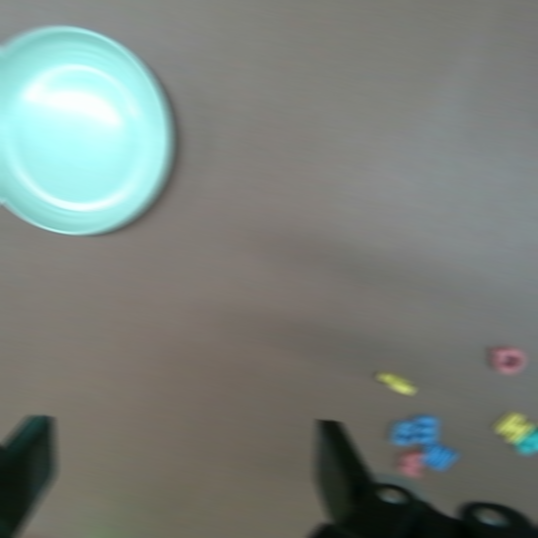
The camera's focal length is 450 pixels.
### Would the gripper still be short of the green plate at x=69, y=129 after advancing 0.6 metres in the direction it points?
No.

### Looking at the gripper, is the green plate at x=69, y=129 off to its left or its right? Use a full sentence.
From the hand's current position, the green plate at x=69, y=129 is to the left.

